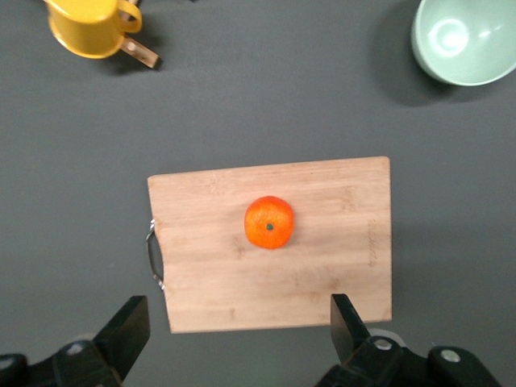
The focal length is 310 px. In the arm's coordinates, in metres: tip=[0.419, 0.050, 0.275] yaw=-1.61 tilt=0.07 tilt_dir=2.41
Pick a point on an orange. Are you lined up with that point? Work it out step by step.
Orange: pixel (269, 215)
Spot straight below the gripper: (260, 222)
Error right in the image ≈ 0.012 m
Error up in the image ≈ 0.008 m
Image right, in the arm's axes = (cos(yaw), sin(yaw)) = (cos(-1.61), sin(-1.61)) = (-0.039, -0.999)
Image up, in the arm's axes = (-sin(yaw), cos(yaw)) = (0.999, -0.039)
Move = error right · image right + error up · image up = 0.012 · (-0.039, -0.999) + 0.008 · (0.999, -0.039) = (0.008, -0.012) m
Goal = tip + move = (0.419, 0.050) + (0.008, -0.012) = (0.427, 0.038) m
Distance to move = √(0.008² + (-0.012)²) = 0.014 m
Lined up (within 0.02 m)? 0.014 < 0.02, so yes
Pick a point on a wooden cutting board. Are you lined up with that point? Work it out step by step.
Wooden cutting board: pixel (226, 284)
Spot straight below the gripper: (260, 222)
Error right in the image ≈ -0.054 m
Error up in the image ≈ -0.105 m
Image right, in the arm's axes = (cos(yaw), sin(yaw)) = (cos(-1.61), sin(-1.61)) = (-0.039, -0.999)
Image up, in the arm's axes = (-sin(yaw), cos(yaw)) = (0.999, -0.039)
Move = error right · image right + error up · image up = -0.054 · (-0.039, -0.999) + (-0.105) · (0.999, -0.039) = (-0.103, 0.058) m
Goal = tip + move = (0.419, 0.050) + (-0.103, 0.058) = (0.316, 0.108) m
Distance to move = √((-0.103)² + 0.058²) = 0.118 m
Lined up (within 0.02 m)? 0.118 ≥ 0.02, so no
